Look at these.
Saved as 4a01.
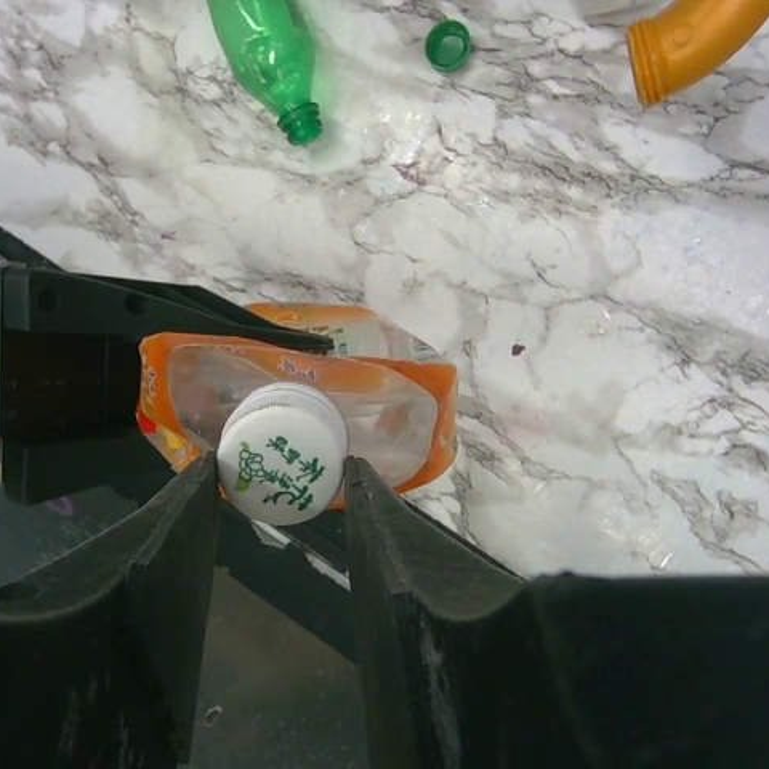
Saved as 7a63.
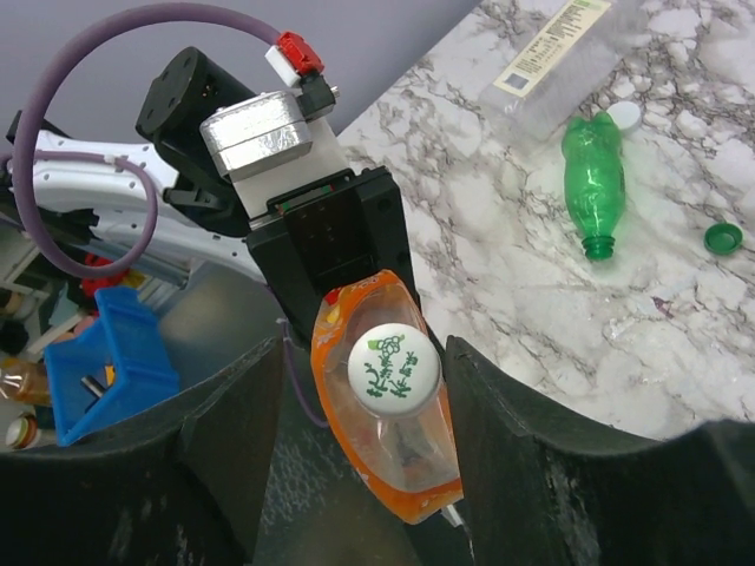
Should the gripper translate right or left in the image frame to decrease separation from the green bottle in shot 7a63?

Right

